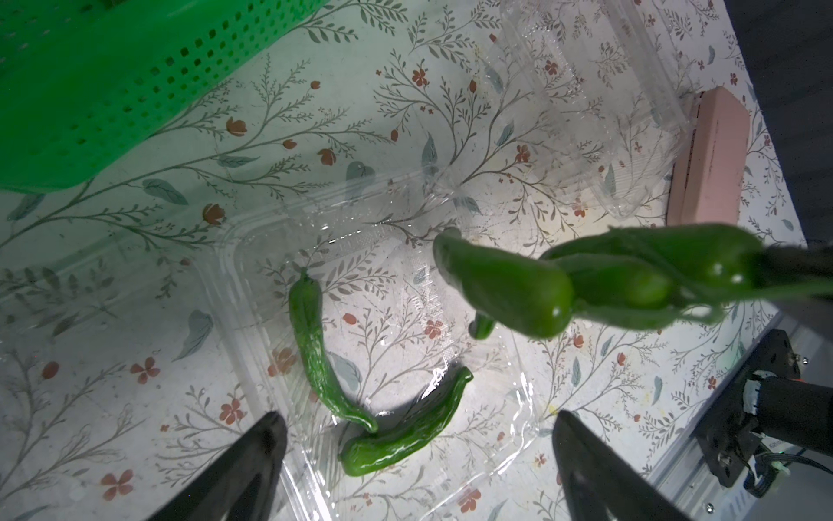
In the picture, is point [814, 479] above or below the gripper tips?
below
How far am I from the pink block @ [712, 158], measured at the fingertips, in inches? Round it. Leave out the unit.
16
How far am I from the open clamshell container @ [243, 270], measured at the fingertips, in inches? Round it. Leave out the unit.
6
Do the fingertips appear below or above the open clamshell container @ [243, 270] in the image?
below
